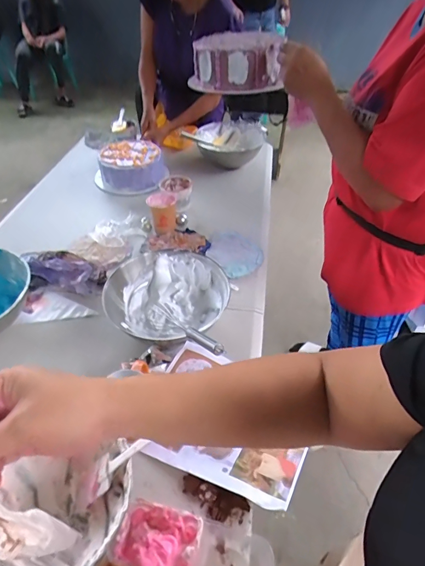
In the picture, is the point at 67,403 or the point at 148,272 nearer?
the point at 67,403

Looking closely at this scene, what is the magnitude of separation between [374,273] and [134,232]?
0.62 meters

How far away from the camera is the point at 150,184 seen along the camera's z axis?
46.89 inches

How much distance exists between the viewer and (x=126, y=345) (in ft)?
2.47

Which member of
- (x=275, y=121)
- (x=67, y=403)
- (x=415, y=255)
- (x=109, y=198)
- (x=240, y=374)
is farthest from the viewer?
(x=275, y=121)

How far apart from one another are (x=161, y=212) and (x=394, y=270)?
0.57 m

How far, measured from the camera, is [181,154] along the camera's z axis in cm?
130.8

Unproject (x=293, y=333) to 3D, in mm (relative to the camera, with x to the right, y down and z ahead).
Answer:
(347, 216, 1632)

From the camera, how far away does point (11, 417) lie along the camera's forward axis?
265mm

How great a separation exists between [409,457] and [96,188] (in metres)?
1.14

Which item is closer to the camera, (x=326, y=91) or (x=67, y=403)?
(x=67, y=403)

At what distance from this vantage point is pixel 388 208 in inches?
26.87

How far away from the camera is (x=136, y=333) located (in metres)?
0.75

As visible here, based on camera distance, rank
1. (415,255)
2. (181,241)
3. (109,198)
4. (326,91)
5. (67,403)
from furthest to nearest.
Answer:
1. (109,198)
2. (181,241)
3. (415,255)
4. (326,91)
5. (67,403)

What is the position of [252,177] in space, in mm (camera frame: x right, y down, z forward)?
(132, -349, 1249)

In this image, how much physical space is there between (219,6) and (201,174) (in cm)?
47.8

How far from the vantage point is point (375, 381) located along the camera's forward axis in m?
0.30

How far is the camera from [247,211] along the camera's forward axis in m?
1.23

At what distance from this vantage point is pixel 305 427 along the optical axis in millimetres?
347

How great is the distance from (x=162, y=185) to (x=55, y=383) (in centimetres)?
90.8

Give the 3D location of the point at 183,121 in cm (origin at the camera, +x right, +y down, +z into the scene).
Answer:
(-11.4, -64.1, 150.2)

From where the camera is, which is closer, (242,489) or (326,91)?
(242,489)

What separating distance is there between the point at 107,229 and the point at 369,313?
2.281 feet
